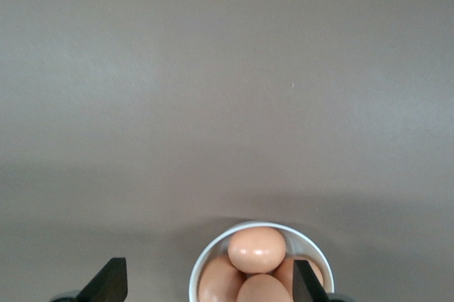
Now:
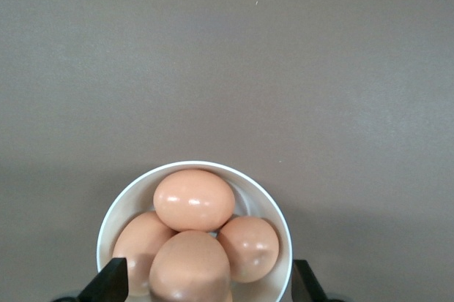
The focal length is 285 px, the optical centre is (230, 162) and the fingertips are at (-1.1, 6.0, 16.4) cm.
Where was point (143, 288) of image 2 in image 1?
out of view
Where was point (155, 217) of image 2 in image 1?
[228, 263]
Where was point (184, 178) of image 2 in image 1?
[250, 234]
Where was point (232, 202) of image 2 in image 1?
[284, 247]
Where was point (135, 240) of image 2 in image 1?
[217, 283]
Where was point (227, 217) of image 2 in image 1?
[282, 259]
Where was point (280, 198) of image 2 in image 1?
[318, 237]
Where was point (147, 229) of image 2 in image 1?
[224, 274]
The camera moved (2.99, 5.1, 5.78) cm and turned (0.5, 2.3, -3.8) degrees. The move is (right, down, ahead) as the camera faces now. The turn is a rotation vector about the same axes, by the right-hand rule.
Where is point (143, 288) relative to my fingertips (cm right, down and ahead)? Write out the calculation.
In image 1: out of view, so can't triangulate
Depth by eye: about 16.8 cm
Right of the camera = (x - centre x) * depth / focal length = (143 - 230) * 16.8 / 285 = -5.1 cm
Down from the camera = (y - centre y) * depth / focal length = (288 - 162) * 16.8 / 285 = 7.4 cm
From the fingertips = (right, down, depth) - fingertips = (-5.1, 7.4, 16.8) - (-1.1, 6.0, 16.4) = (-4.0, 1.4, 0.4) cm
If I closed now, would that point be between the fingertips? maybe
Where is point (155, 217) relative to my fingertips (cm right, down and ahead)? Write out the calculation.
In image 1: (228, 263)
Lens distortion: small
Corrected for the turn = (228, 263) rotated by (-0.5, -2.3, 3.8) degrees = (210, 265)
Parallax in x = 210 - 155 = 55 px
Pixels from centre = 210 - 230 = -20 px
Depth = (focal length * move right - pixels from centre * move ahead) / parallax = (285 * 2.99 - (-20) * 5.78) / 55 = (852.15 - (-115.6)) / 55 = 967.75 / 55 = 17.6 cm
Right of the camera = (x - centre x) * depth / focal length = (155 - 230) * 17.6 / 285 = -4.6 cm
Down from the camera = (y - centre y) * depth / focal length = (217 - 162) * 17.6 / 285 = 3.4 cm
From the fingertips = (right, down, depth) - fingertips = (-4.6, 3.4, 17.6) - (-1.1, 6.0, 16.4) = (-3.5, -2.6, 1.2) cm
If I closed now, would that point be between the fingertips? no
